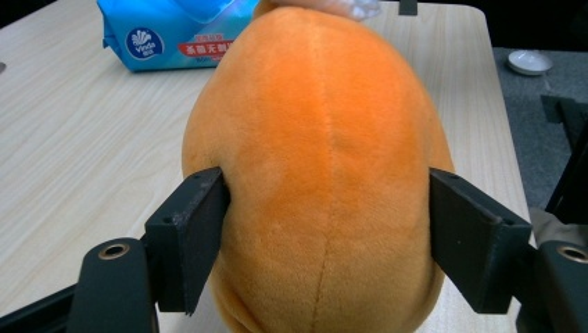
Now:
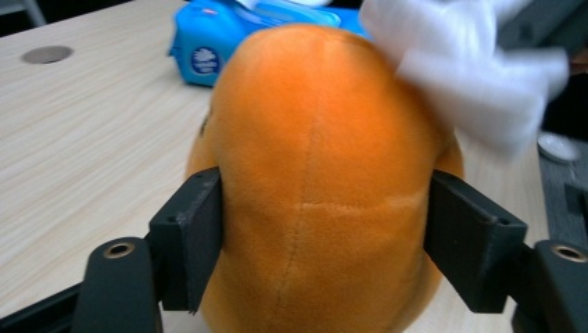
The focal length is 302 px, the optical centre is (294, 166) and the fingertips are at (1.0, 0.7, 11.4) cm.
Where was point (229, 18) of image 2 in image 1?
out of view
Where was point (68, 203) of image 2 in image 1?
[36, 213]
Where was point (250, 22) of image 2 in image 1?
out of view
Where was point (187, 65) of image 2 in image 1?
[127, 52]
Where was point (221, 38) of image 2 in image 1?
[154, 15]
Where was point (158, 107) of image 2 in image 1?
[109, 102]
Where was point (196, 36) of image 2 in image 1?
[127, 19]
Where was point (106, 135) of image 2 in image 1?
[60, 141]
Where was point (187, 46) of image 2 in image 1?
[121, 31]
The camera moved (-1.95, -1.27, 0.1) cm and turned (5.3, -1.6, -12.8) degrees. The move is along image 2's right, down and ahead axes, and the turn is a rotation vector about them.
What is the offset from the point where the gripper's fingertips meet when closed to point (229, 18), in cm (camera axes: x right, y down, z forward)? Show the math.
In image 1: out of view, so can't triangulate
Depth ≈ 27.8 cm
Right of the camera = (x − centre x) × depth / focal length = (229 − 294) × 27.8 / 302 = -6.0 cm
Down from the camera = (y − centre y) × depth / focal length = (18 − 166) × 27.8 / 302 = -13.6 cm
From the fingertips = (right, down, depth) − fingertips = (-6.0, -13.6, 27.8) − (1.0, 0.7, 11.4) = (-7.0, -14.3, 16.4) cm
Would the fingertips close on that exact spot? no
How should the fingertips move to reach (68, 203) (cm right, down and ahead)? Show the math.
In image 1: (36, 213)
Lens distortion: small
With the camera's turn undone = (36, 213) rotated by (-5.3, 1.6, 12.8) degrees = (41, 183)
Parallax in x = 41 − 68 = -27 px
Pixels from centre = 41 − 294 = -253 px
Depth = (focal length × move right − pixels from centre × move ahead) / parallax = (302 × (-1.95) − (-253) × 0.1) / (-27) = (-588.9 − (-25.3)) / (-27) = -563.6 / (-27) = 20.9 cm
Right of the camera ≈ -15.8 cm
Down from the camera ≈ 2.6 cm
From the fingertips = (right, down, depth) − fingertips = (-15.8, 2.6, 20.9) − (1.0, 0.7, 11.4) = (-16.8, 1.9, 9.5) cm
Would the fingertips close on that exact spot? no
